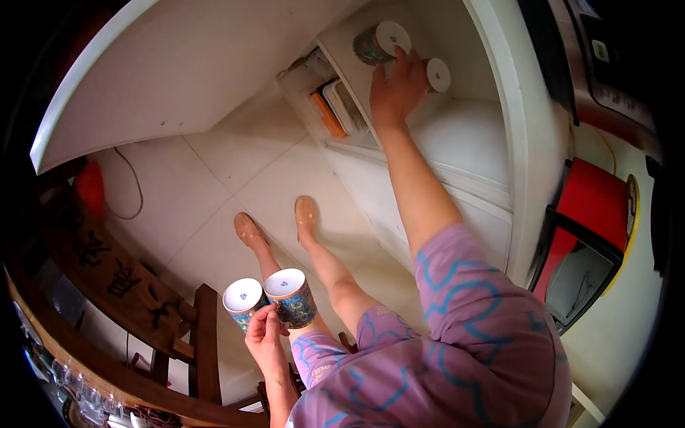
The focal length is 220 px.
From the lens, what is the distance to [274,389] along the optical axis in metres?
0.277

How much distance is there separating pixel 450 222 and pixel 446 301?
119 mm

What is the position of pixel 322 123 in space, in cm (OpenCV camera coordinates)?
(-3.9, -36.7, 76.1)

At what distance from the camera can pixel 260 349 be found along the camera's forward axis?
298 mm

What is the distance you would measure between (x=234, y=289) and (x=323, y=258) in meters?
0.487

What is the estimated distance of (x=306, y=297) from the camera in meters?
0.398

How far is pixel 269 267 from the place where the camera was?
86.8cm

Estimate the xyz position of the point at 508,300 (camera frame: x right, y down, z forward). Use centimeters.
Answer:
(15.6, 7.1, 13.9)

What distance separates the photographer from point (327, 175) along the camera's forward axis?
3.330 feet

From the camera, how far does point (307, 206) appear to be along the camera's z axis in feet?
3.175

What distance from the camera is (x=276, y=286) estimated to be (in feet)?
1.335

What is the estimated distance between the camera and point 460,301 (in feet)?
0.615

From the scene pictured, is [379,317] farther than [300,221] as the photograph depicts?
No

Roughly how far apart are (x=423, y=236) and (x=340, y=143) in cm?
58.0

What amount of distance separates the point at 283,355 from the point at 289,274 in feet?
0.534

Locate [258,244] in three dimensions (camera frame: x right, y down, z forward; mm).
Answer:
(-317, 98, 892)

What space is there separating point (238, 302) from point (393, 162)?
0.375 m

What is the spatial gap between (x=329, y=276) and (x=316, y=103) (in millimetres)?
629

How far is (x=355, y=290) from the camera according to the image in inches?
27.61
